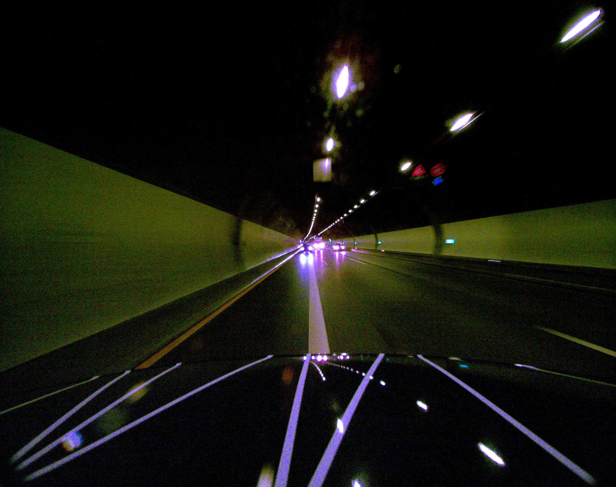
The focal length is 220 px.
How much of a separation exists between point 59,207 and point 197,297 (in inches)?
158

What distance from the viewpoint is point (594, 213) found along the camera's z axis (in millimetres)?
9681

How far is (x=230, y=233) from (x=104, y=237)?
21.5 feet

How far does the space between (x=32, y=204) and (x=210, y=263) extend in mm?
5446

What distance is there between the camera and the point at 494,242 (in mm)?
15091

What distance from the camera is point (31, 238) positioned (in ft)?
10.1

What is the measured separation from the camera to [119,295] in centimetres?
435

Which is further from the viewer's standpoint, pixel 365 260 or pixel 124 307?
pixel 365 260

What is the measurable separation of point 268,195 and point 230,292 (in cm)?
851

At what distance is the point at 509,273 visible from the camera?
8027 mm

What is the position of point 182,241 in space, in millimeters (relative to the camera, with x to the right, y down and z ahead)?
(-3951, -148, 6732)

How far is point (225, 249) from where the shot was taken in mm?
10162

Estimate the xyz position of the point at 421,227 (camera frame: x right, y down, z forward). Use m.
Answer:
(12.75, -2.05, 24.53)

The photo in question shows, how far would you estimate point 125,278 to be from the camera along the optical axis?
180 inches

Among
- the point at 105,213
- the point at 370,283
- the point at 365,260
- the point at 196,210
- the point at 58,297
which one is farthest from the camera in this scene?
the point at 365,260

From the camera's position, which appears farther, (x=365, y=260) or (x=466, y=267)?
(x=365, y=260)

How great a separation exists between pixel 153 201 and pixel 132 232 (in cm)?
95

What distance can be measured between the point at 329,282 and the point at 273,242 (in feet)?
49.3

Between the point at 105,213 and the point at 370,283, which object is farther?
the point at 370,283

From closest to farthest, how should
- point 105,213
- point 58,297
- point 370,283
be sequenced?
point 58,297
point 105,213
point 370,283

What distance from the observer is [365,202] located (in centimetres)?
3148

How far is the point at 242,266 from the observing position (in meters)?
11.9

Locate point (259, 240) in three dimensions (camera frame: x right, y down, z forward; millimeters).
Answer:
(-3885, -412, 16978)
